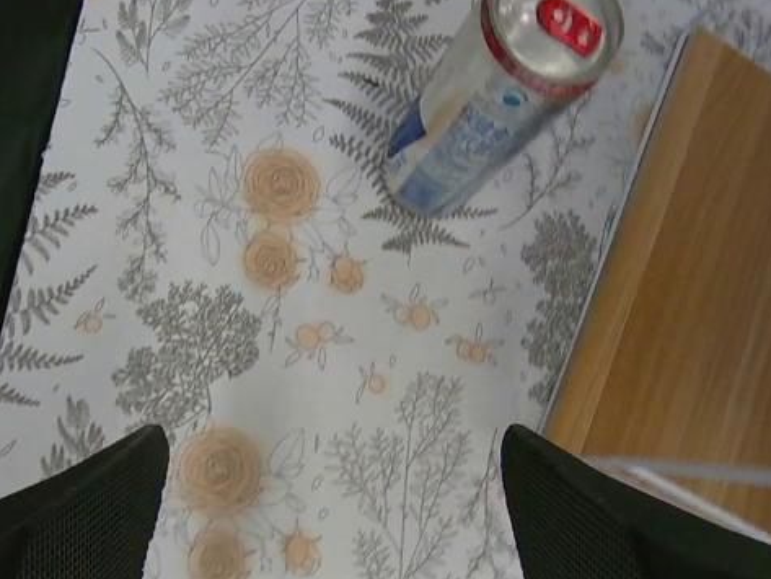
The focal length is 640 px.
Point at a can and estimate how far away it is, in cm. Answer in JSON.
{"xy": [541, 35], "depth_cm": 21.8}
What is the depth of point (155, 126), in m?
0.319
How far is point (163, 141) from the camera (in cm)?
31.9
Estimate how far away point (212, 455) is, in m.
0.302
